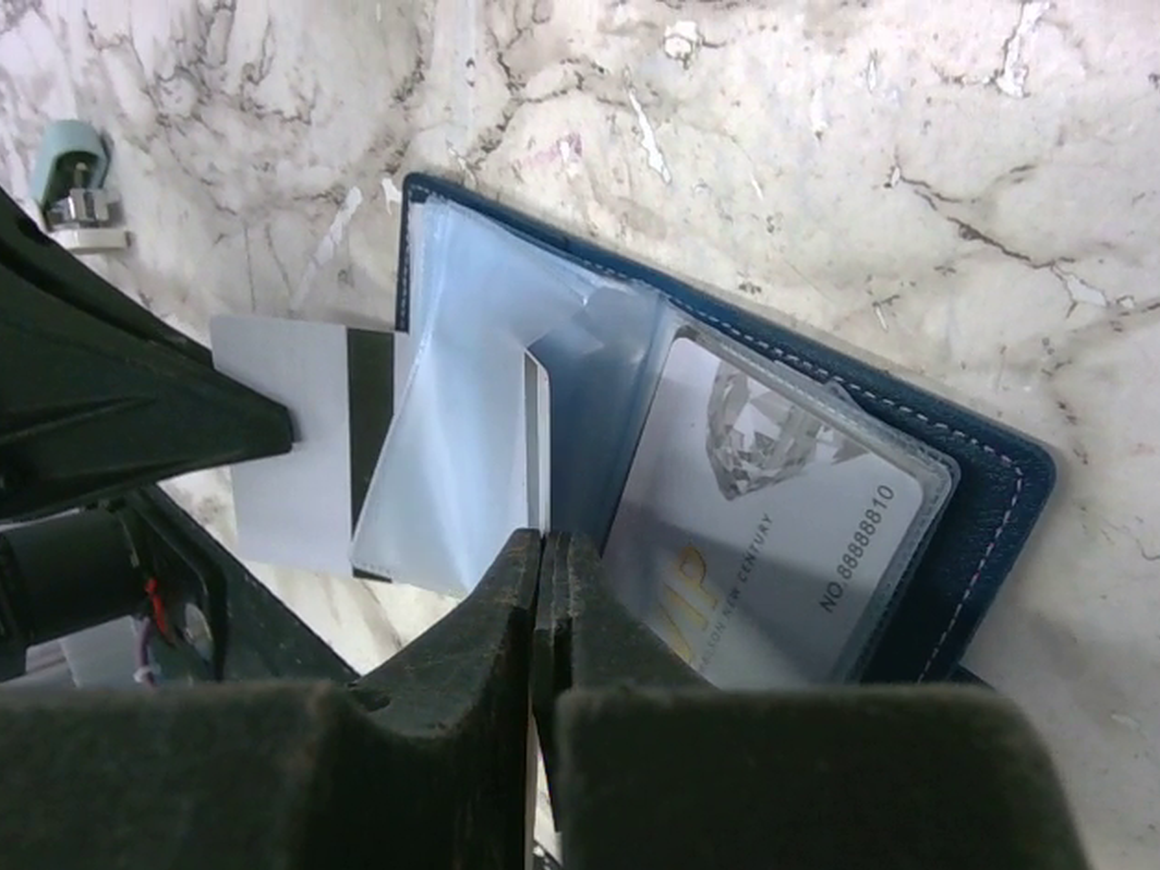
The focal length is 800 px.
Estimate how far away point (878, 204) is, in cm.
12.6
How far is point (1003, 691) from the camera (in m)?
0.129
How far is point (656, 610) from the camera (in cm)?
16.1
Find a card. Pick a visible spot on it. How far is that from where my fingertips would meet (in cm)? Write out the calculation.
Where the fingertips would meet: pixel (551, 547), depth ~ 14.9 cm
Card: pixel (769, 518), depth ~ 13.8 cm
Forward = object depth - fingertip depth = 13.8 - 14.9 = -1.1 cm
Right of the fingertips ~ 3.8 cm
Down from the fingertips ~ -0.6 cm
Distance = sqrt(forward**2 + right**2 + down**2) = sqrt((-1.1)**2 + 3.8**2 + (-0.6)**2) = 4.0 cm
